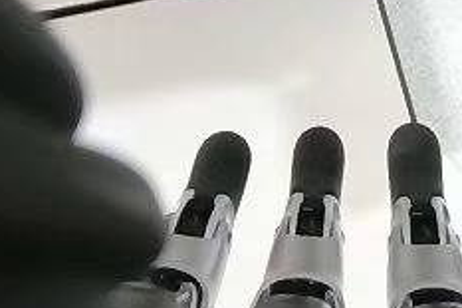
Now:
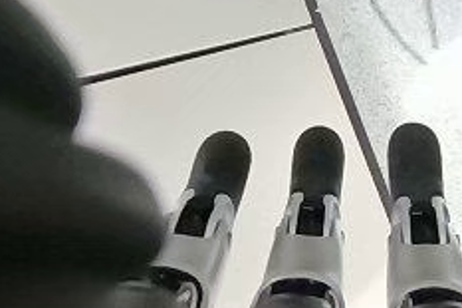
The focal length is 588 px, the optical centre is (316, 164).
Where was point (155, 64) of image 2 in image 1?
out of view
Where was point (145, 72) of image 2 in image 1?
out of view
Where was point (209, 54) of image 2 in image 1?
out of view
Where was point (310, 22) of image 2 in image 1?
out of view
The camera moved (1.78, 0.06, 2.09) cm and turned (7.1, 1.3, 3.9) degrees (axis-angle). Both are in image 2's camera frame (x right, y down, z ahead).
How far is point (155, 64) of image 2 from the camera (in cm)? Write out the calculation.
Same point in image 1: out of view, so can't triangulate
Depth by eye ≈ 28.9 cm
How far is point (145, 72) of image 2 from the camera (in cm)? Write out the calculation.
Same point in image 1: out of view, so can't triangulate
Depth by eye ≈ 27.6 cm
